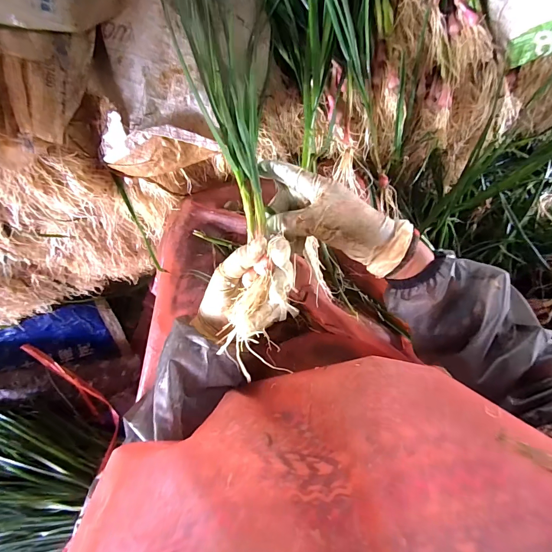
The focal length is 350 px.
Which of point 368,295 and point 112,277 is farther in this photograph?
point 112,277

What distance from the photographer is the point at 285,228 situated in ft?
1.045

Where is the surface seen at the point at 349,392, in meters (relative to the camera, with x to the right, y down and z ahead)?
(0.052, 0.082, 0.247)

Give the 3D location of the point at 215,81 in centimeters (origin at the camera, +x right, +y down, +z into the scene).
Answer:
(-6.6, -21.3, 37.5)

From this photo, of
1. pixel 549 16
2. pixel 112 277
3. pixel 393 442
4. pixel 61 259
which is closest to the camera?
pixel 393 442

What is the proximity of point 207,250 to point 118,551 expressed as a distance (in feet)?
1.065

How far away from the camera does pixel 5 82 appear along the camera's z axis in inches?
14.90

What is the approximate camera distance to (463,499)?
17.8cm

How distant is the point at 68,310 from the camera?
2.421ft

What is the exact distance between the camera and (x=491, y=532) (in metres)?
0.163

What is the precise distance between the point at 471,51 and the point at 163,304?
49.5cm

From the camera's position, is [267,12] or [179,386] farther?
[267,12]

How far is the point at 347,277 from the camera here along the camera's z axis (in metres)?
0.450

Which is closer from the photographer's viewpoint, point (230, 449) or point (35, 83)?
point (230, 449)

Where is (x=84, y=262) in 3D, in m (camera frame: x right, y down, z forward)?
(-0.323, -0.024, 0.579)

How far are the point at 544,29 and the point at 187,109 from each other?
0.421m

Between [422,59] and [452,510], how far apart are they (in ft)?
1.563

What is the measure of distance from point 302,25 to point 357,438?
454 millimetres

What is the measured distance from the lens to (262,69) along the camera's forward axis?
432 millimetres

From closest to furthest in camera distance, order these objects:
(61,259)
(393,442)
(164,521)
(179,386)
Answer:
(164,521) → (393,442) → (179,386) → (61,259)

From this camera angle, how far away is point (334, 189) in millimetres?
316

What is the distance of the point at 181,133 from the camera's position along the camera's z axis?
1.328 feet

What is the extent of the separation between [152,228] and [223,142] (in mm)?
214
